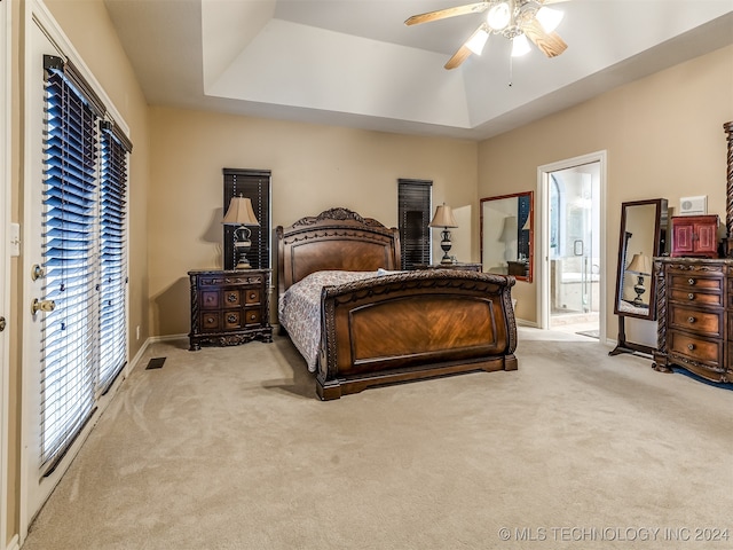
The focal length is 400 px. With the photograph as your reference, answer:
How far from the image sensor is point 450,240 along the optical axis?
6090 mm

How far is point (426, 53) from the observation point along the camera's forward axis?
472 centimetres

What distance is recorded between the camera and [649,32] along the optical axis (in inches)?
128

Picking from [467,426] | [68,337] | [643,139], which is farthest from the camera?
[643,139]

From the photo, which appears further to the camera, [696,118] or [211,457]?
[696,118]

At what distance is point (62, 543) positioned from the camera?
141 centimetres

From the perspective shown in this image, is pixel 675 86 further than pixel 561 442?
Yes

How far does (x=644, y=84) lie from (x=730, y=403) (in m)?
3.00

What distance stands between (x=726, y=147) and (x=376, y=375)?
343 cm

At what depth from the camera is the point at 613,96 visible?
4180mm

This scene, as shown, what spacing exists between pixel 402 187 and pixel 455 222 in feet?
2.99

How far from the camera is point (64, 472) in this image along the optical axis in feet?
6.04

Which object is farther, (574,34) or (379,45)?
(379,45)

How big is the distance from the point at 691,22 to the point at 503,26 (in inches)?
62.6

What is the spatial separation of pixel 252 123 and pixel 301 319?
2807 millimetres

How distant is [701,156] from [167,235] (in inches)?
213

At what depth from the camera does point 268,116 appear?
490 cm

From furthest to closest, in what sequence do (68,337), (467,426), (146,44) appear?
1. (146,44)
2. (467,426)
3. (68,337)

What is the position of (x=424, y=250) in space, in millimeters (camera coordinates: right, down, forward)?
(856, -364, 5867)

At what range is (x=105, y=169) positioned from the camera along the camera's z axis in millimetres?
2633

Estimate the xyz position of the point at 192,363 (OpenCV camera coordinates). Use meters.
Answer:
(-1.60, 0.82, 3.65)

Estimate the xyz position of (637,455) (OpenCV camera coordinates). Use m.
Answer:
(1.35, 0.90, 1.98)

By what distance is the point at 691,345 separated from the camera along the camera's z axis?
3.14 metres
